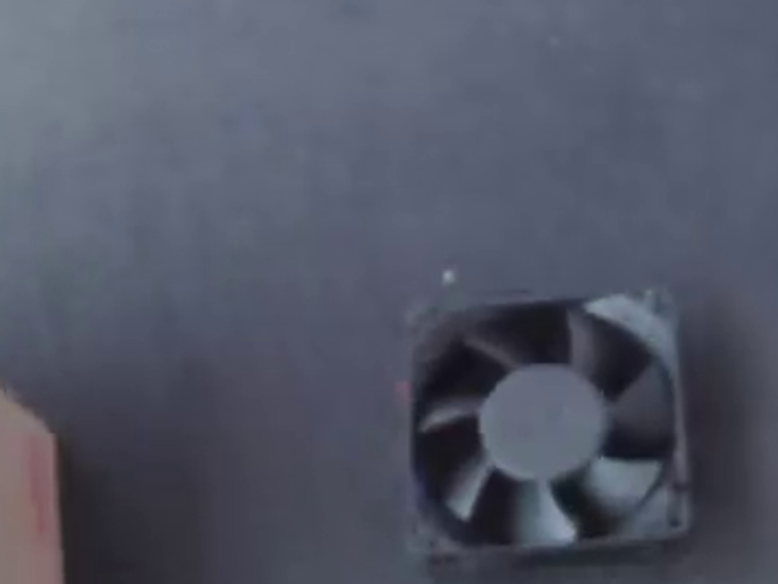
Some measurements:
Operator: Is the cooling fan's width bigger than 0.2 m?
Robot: no
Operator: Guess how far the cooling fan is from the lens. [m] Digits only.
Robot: 0.389
